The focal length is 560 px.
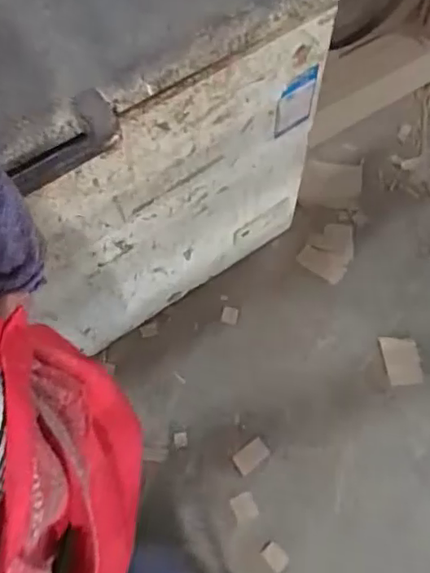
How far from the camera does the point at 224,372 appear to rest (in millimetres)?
1517

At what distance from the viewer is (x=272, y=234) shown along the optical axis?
1.629 meters

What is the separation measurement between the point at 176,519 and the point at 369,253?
2.852ft

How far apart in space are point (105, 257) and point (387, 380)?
800 millimetres

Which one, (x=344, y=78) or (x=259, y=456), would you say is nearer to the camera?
(x=259, y=456)

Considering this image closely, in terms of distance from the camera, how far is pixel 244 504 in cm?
138.5

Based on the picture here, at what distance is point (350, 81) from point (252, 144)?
763 mm

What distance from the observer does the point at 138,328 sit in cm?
155.1

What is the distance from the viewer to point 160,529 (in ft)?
4.343

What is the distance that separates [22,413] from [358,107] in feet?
5.643

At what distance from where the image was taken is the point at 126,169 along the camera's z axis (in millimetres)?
930

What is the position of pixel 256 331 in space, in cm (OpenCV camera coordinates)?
(10.6, 10.7, 155.8)

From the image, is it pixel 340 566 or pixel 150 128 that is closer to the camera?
pixel 150 128

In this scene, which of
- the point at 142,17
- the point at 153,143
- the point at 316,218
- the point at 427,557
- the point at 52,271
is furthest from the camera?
the point at 316,218

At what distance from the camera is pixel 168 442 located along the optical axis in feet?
4.662

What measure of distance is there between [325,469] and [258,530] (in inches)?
8.13

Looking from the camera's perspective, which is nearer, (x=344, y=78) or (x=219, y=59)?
(x=219, y=59)

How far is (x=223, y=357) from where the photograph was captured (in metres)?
1.530

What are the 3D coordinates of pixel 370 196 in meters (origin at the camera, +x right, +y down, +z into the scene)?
(0.475, -0.284, 1.741)

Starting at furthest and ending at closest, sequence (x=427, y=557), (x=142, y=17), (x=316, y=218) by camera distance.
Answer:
(x=316, y=218), (x=427, y=557), (x=142, y=17)

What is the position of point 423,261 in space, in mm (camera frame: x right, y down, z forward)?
(583, -85, 1655)

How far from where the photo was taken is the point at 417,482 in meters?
1.407

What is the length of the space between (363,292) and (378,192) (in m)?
0.345
